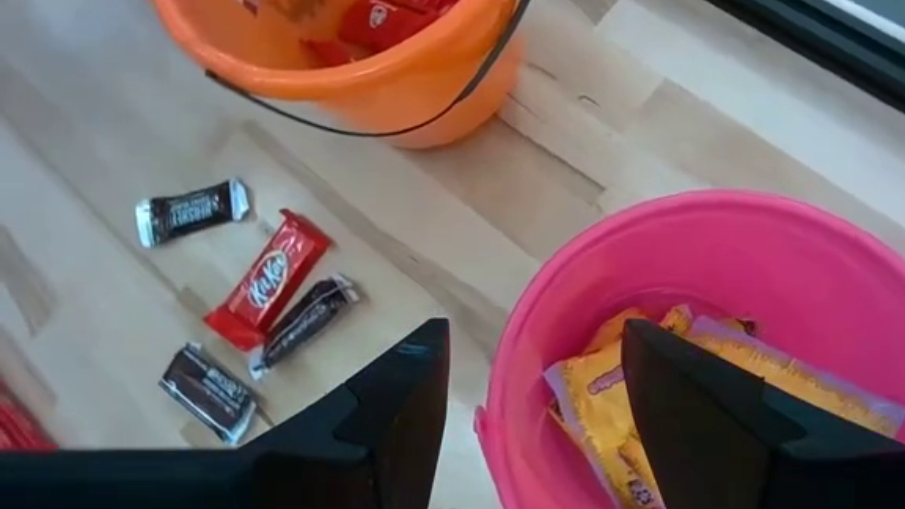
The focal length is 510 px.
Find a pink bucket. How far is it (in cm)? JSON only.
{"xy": [742, 253], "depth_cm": 19.1}
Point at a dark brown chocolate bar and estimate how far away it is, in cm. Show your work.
Pixel: (200, 385)
Endpoints: (193, 412), (227, 373)
Size in pixels = √((227 − 193)² + (412 − 373)²) = 52 px
True size ≈ 3.0 cm
Depth = focal length × true size ÷ size in pixels = 510 × 3.0 ÷ 52 = 29.4 cm
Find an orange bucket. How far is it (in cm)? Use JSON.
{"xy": [414, 96], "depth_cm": 20.2}
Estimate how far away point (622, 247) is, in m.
0.188
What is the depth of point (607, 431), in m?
0.220
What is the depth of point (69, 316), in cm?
34.0
